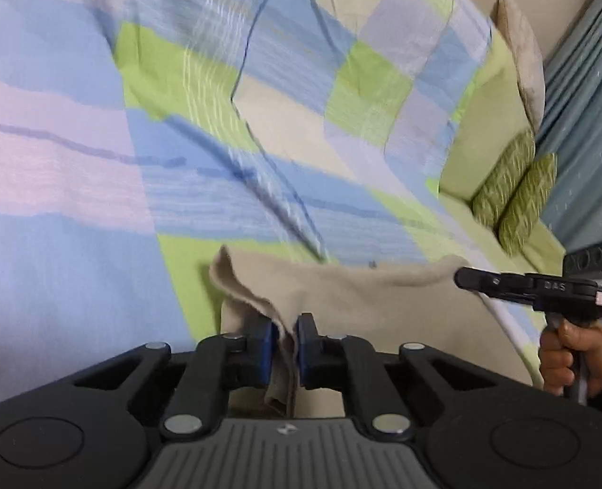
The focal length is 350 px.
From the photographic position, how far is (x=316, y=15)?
0.418 metres

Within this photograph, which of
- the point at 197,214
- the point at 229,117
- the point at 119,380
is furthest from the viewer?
the point at 229,117

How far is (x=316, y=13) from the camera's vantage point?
415mm

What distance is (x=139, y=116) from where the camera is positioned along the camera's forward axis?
261 millimetres

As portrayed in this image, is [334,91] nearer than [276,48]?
No

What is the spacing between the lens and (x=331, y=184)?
400mm

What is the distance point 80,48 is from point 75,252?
0.243 m

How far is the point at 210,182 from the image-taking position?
25.3 cm

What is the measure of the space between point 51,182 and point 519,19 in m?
1.429

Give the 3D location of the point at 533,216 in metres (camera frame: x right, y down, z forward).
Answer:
(0.787, -0.090, 1.009)

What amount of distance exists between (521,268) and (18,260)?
4.303 ft

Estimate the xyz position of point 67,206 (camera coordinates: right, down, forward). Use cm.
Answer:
(-12.1, -2.0, 15.5)

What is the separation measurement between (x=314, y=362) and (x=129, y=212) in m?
0.141

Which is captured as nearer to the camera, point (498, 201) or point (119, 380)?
point (119, 380)

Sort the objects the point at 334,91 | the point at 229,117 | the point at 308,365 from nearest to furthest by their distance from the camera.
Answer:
the point at 308,365 → the point at 229,117 → the point at 334,91

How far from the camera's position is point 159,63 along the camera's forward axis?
12.61 inches

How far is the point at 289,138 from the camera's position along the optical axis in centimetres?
42.6

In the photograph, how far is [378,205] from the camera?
1.440 feet

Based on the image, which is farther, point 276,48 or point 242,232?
point 276,48

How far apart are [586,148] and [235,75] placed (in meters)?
1.653

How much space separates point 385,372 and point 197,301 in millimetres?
117

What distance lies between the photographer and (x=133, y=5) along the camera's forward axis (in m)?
0.273

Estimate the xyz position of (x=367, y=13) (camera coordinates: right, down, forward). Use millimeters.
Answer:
(105, -354, 453)
